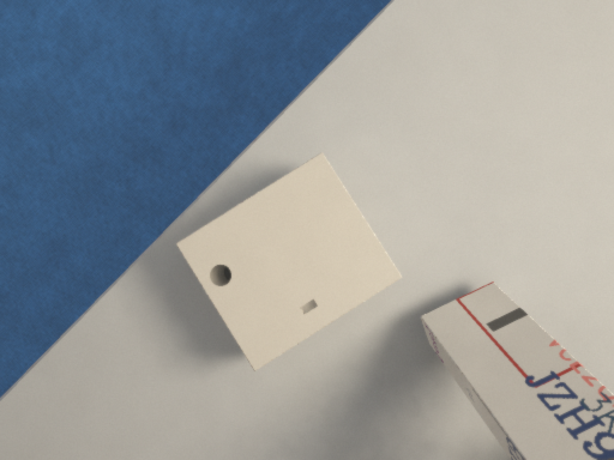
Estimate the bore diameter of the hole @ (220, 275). Approx. 0.011 m
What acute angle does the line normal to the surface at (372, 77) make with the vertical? Approx. 0°
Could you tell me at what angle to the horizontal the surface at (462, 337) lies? Approx. 57°
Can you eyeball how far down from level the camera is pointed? Approx. 87°
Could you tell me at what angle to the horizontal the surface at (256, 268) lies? Approx. 0°
